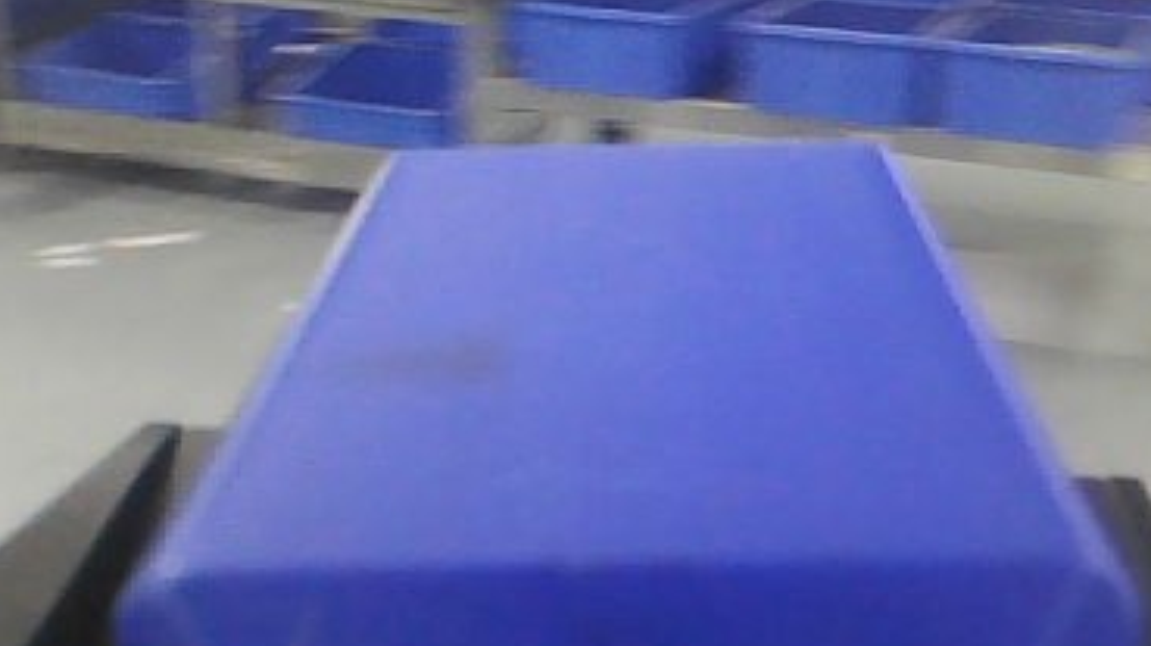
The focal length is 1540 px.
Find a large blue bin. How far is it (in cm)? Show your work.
Location: (634, 591)
Edges: (126, 592), (1130, 592)
Apparent size = 1130 - 126 = 1004 px
Actual size ≈ 4.7 cm
Depth = focal length · actual size / apparent size = 1540 · 4.7 / 1004 = 7.2 cm
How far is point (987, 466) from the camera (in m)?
0.080
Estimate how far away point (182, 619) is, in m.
0.072
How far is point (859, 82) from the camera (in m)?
2.517
